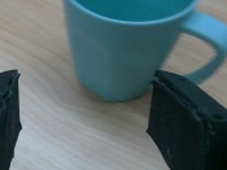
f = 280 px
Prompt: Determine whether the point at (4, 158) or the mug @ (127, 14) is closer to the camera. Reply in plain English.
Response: The point at (4, 158) sits closer.

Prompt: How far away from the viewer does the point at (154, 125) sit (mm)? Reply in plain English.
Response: It's 104 mm away.

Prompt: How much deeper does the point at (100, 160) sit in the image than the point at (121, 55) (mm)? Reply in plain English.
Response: Around 33 mm deeper.

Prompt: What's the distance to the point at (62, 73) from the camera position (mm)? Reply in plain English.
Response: 254 mm from the camera.

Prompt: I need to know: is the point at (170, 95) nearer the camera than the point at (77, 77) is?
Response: Yes.

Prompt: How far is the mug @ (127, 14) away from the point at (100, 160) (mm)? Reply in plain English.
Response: They're about 118 mm apart.

